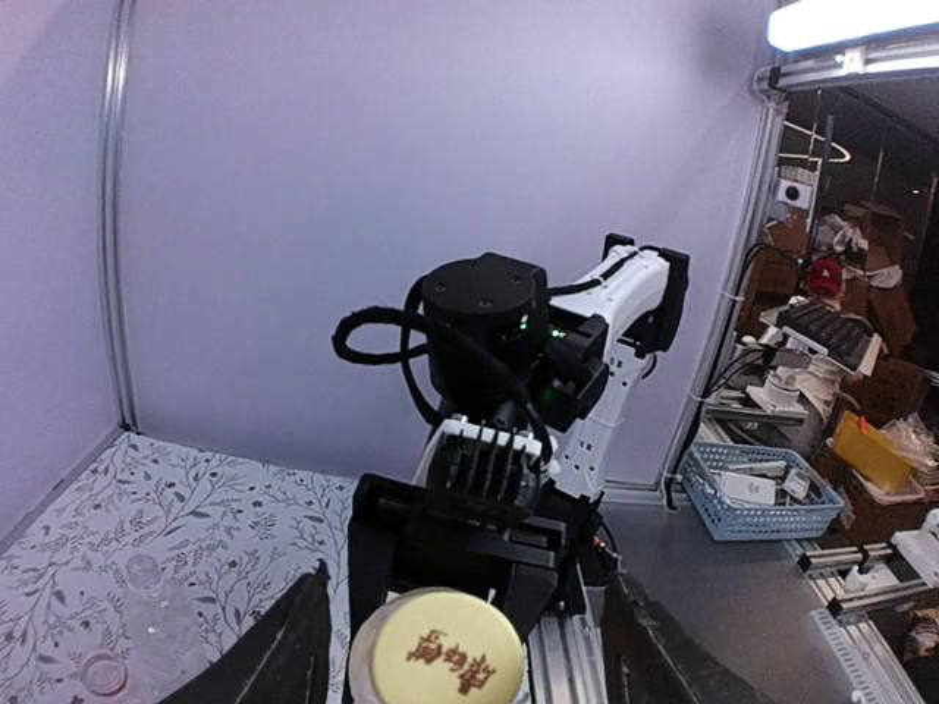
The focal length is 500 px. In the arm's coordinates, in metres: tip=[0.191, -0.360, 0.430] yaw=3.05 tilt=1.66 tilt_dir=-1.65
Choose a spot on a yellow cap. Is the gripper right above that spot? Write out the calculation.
Yellow cap: at (448, 649)
Spot straight below the gripper: (466, 598)
Offset right in the image ≈ -0.003 m
Offset up in the image ≈ -0.011 m
Image right, in the arm's axes = (cos(yaw), sin(yaw)) = (cos(3.05), sin(3.05)) = (-0.996, 0.091)
Image up, in the arm's axes = (-sin(yaw), cos(yaw)) = (-0.091, -0.996)
Move = offset right · image right + offset up · image up = -0.003 · (-0.996, 0.091) + (-0.011) · (-0.091, -0.996) = (0.004, 0.011) m
Target = tip + move = (0.191, -0.360) + (0.004, 0.011) = (0.195, -0.349) m
Distance to move = √(0.004² + 0.011²) = 0.012 m
Lined up (within 0.02 m)? 0.012 < 0.02, so yes
